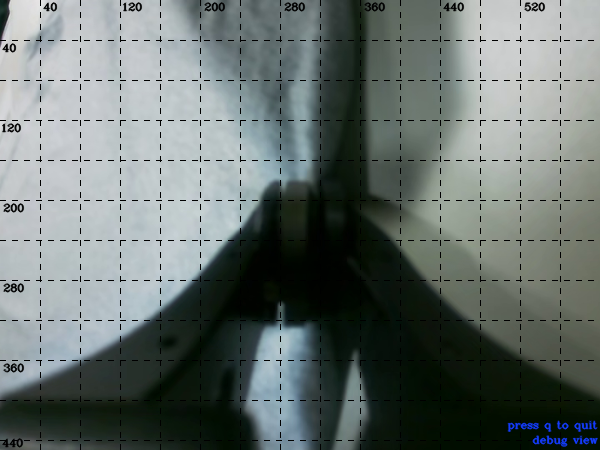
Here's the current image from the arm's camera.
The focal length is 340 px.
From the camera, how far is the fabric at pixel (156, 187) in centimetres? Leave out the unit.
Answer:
19.4
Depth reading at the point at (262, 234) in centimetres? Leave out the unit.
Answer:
9.2
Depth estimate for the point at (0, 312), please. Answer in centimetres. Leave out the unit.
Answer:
39.5
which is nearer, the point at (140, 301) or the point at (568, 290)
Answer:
point at (568, 290)
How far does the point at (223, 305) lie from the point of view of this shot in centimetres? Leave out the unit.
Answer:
6.9
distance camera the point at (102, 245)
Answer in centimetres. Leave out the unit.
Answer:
23.2
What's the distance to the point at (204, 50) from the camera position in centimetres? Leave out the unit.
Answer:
17.3
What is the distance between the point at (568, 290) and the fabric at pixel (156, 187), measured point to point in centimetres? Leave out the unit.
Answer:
18.8
